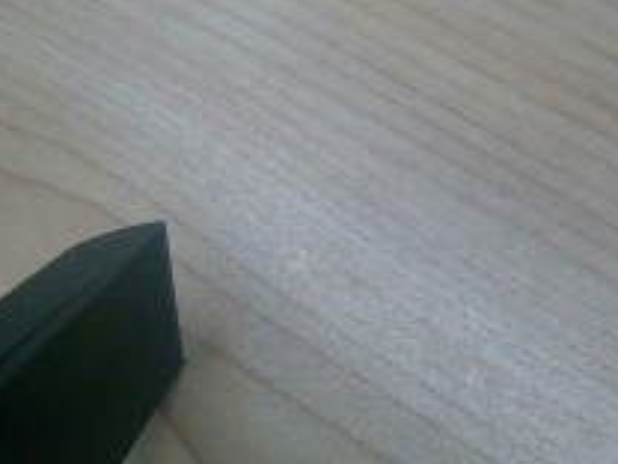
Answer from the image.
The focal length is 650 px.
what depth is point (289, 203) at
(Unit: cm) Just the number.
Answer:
8.0
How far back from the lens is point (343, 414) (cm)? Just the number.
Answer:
6.9
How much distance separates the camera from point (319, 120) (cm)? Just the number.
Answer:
8.5
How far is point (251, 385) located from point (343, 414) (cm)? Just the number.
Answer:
1.0
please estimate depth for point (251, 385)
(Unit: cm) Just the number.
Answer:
7.2
